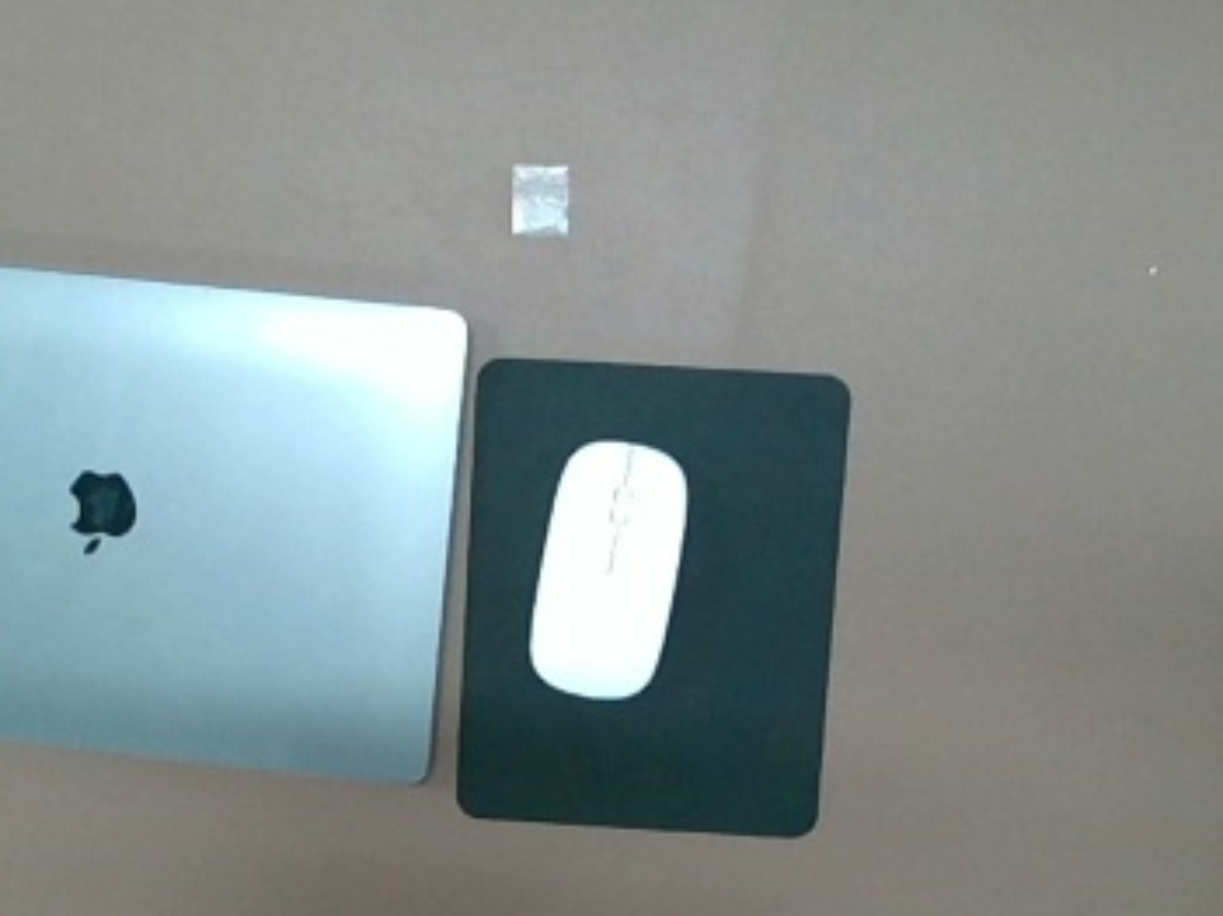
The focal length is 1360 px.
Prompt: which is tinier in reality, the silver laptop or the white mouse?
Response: the white mouse

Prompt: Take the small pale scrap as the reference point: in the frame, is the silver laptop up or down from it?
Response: down

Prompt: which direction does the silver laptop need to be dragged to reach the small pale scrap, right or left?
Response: right

